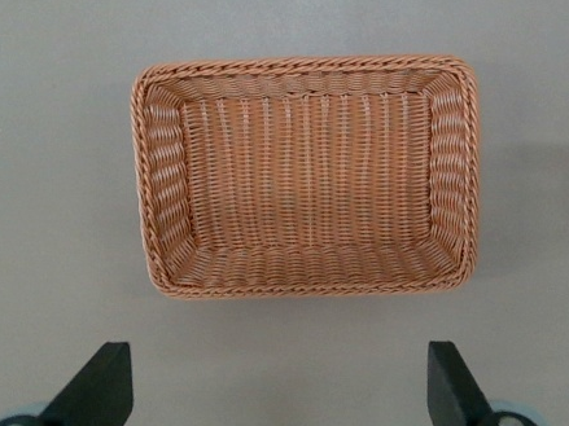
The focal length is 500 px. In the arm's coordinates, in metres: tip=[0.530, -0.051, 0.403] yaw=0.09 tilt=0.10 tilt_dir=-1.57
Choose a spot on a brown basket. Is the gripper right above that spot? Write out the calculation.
Brown basket: at (298, 176)
Spot straight below the gripper: (306, 153)
Offset right in the image ≈ -0.009 m
Offset up in the image ≈ -0.025 m
Image right, in the arm's axes = (cos(yaw), sin(yaw)) = (cos(0.09), sin(0.09)) = (0.996, 0.090)
Image up, in the arm's axes = (-sin(yaw), cos(yaw)) = (-0.090, 0.996)
Move = offset right * image right + offset up * image up = -0.009 * (0.996, 0.090) + (-0.025) * (-0.090, 0.996) = (-0.007, -0.026) m
Target = tip + move = (0.530, -0.051) + (-0.007, -0.026) = (0.523, -0.077) m
Length of the move = sqrt((-0.007)^2 + (-0.026)^2) = 0.027 m
Lined up (within 0.02 m)? 0.027 >= 0.02, so no
